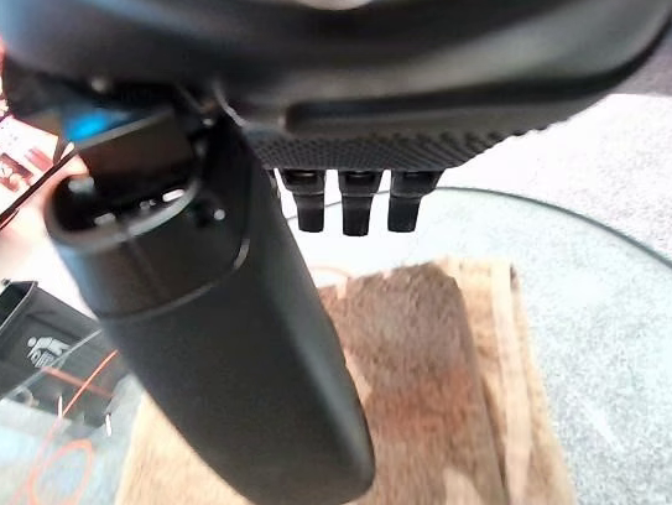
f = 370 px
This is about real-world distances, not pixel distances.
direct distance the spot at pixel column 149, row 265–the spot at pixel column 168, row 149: 1.7cm.
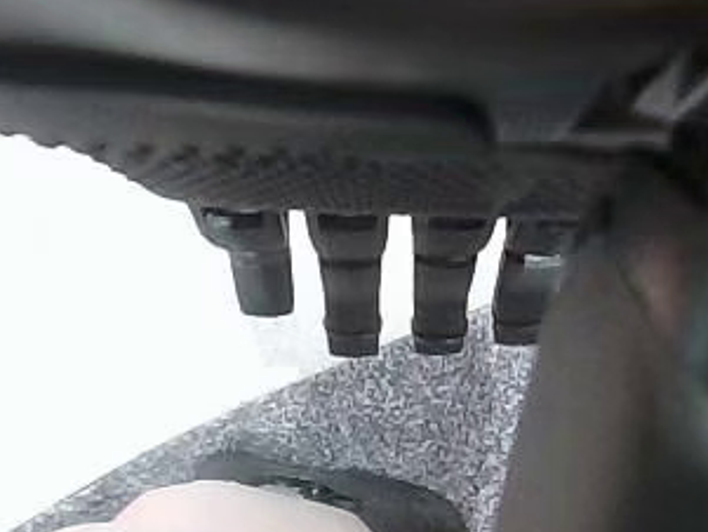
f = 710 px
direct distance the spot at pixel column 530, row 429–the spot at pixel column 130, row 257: 48.5cm.
